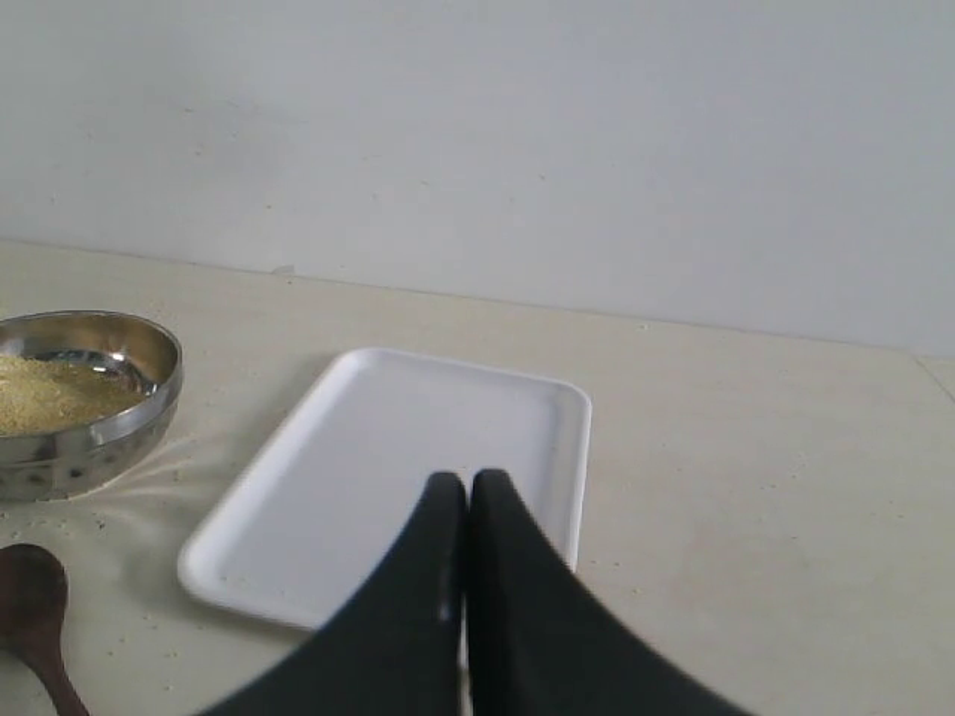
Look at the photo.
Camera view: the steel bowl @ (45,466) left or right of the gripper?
Left.

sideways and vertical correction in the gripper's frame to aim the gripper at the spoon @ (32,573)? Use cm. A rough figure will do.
Left 21 cm, down 16 cm.

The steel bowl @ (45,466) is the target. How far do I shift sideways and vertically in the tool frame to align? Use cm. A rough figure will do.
Left 21 cm, down 12 cm.

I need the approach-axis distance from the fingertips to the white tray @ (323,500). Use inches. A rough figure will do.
11 in.

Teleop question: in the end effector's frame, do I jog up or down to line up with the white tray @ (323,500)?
Down.

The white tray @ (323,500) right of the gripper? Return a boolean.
False

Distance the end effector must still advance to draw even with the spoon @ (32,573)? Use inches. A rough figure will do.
7 in.

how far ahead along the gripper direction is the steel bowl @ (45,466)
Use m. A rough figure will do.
0.22 m.

